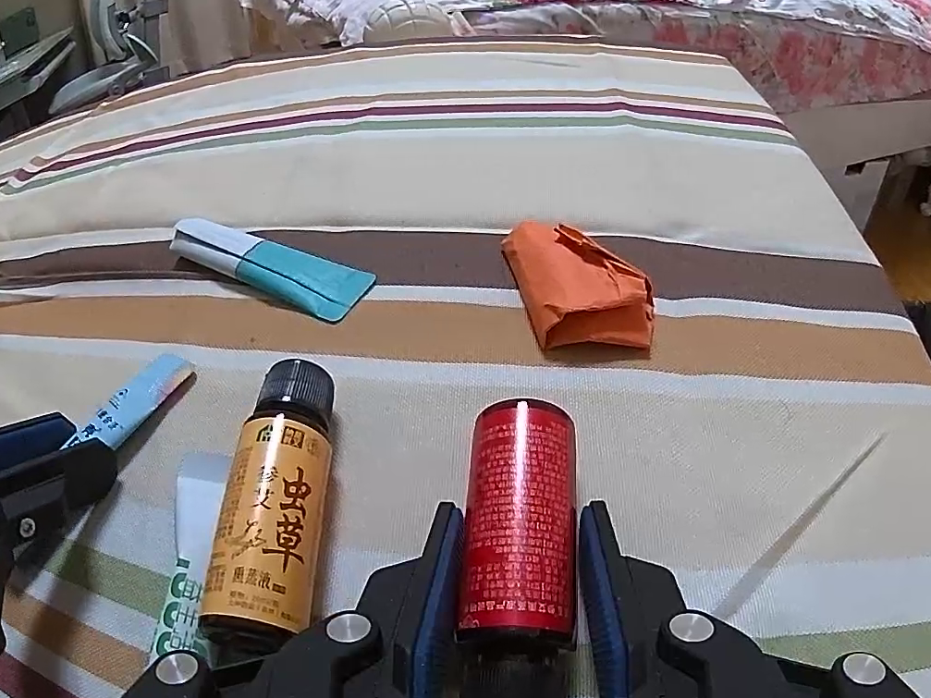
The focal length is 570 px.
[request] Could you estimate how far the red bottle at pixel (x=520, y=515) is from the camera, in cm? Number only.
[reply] 10.7
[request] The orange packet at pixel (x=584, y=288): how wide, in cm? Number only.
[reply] 4.1
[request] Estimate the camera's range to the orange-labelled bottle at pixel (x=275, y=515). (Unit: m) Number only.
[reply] 0.108
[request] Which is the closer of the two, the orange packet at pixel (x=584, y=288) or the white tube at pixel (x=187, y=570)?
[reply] white tube
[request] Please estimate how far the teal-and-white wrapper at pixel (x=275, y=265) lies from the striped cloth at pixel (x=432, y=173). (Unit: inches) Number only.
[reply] 3.3
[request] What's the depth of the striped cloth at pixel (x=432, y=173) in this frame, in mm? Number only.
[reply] 229
